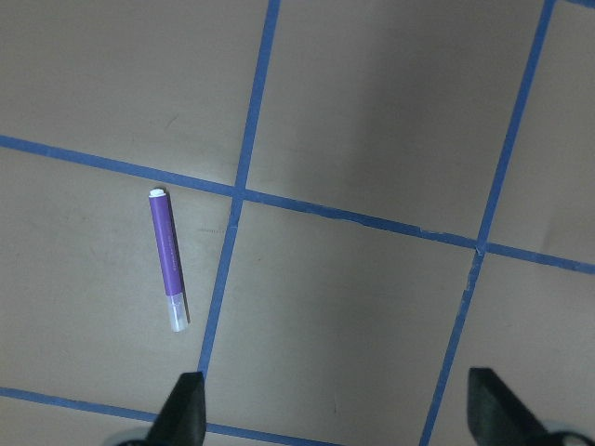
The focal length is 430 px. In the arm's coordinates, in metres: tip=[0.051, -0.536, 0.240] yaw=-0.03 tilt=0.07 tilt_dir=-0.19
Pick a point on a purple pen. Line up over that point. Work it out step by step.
Purple pen: pixel (158, 197)
Going straight down, the gripper lands at: (296, 251)
Offset right in the picture: about -0.123 m
Offset up in the picture: about 0.056 m
Picture right, in the arm's axes = (cos(yaw), sin(yaw)) = (cos(-0.03), sin(-0.03)) = (1.000, -0.030)
Picture up, in the arm's axes = (-sin(yaw), cos(yaw)) = (0.030, 1.000)
Move = offset right * picture right + offset up * picture up = -0.123 * (1.000, -0.030) + 0.056 * (0.030, 1.000) = (-0.121, 0.060) m
Goal = tip + move = (0.051, -0.536) + (-0.121, 0.060) = (-0.070, -0.476) m
Length of the move = sqrt((-0.121)^2 + 0.060^2) = 0.135 m
Already lined up (within 0.02 m)? 0.135 >= 0.02, so no
